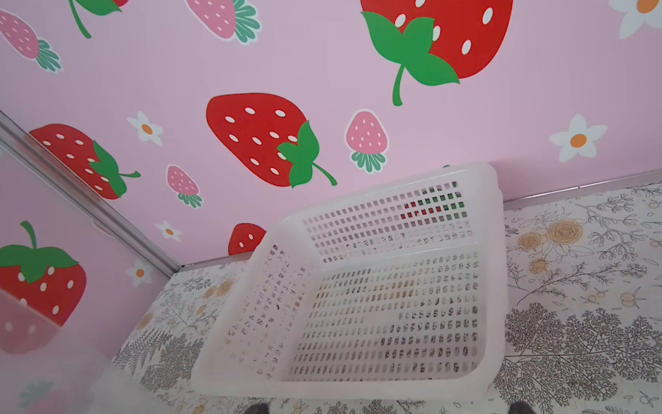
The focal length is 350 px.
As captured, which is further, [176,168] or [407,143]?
[176,168]

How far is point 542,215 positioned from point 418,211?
0.164 meters

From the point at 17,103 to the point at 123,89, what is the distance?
0.254 metres

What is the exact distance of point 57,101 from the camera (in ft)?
2.318

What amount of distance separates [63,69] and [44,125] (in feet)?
0.542

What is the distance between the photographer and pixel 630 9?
313mm

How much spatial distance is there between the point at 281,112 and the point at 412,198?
0.238m

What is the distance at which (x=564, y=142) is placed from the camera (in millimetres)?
414

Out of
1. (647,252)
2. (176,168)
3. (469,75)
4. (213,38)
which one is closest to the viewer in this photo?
(647,252)

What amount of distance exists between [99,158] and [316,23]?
553 millimetres

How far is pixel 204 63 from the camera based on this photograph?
54.8 centimetres

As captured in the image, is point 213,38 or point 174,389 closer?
point 213,38

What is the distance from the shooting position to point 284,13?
1.499 feet

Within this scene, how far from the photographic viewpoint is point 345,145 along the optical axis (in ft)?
1.799

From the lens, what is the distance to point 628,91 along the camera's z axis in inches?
13.91

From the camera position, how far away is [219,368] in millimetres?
429

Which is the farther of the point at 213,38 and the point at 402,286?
the point at 213,38

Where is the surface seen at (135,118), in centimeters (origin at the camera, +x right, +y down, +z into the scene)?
(-32.4, -13.9, 66.8)

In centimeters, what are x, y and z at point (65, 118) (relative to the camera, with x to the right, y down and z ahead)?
(-46.7, -14.7, 72.8)

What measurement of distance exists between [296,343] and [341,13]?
0.409m

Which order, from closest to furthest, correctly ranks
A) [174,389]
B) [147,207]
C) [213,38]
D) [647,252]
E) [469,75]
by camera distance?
[647,252] → [469,75] → [213,38] → [174,389] → [147,207]

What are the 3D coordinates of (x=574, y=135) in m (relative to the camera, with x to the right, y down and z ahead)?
(0.312, -0.086, 0.404)

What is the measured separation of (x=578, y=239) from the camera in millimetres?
368
